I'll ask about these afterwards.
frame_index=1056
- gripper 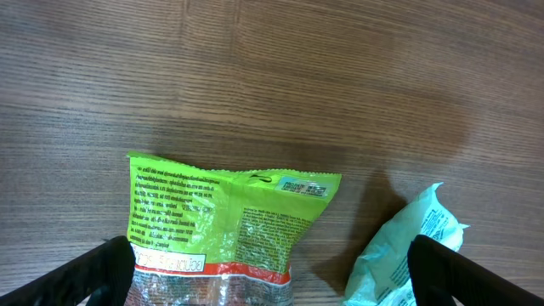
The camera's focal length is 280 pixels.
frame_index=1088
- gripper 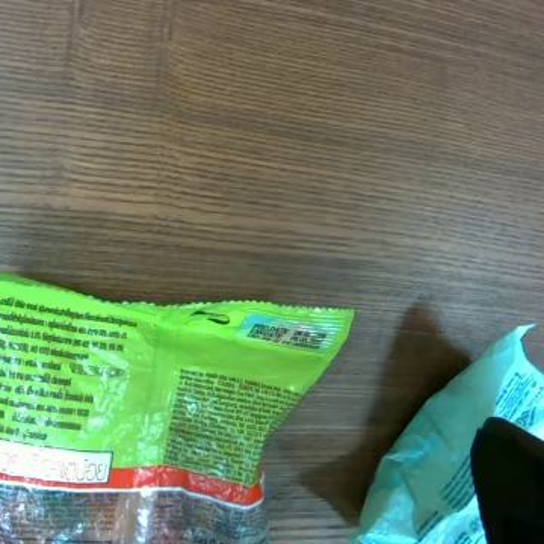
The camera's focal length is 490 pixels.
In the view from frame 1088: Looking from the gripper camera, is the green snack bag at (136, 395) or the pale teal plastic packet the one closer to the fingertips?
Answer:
the green snack bag
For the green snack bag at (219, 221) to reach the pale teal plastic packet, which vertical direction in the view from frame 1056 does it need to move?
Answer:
down
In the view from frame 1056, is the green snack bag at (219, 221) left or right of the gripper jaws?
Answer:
left
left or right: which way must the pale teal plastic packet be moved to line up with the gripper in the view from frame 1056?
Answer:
left
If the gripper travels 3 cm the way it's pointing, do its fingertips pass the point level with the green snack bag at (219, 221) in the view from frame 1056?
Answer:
no
